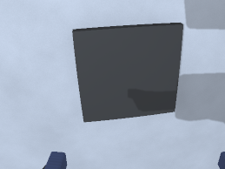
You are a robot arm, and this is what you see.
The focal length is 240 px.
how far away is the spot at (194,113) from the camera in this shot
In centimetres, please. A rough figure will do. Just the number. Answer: 23
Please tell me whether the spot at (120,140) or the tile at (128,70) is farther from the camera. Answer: spot at (120,140)
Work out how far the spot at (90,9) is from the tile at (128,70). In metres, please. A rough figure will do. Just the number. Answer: 0.05
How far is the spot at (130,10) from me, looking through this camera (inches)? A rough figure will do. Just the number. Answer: 7
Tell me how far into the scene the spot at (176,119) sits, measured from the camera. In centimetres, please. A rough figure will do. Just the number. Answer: 23
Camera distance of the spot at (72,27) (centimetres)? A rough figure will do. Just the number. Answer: 17
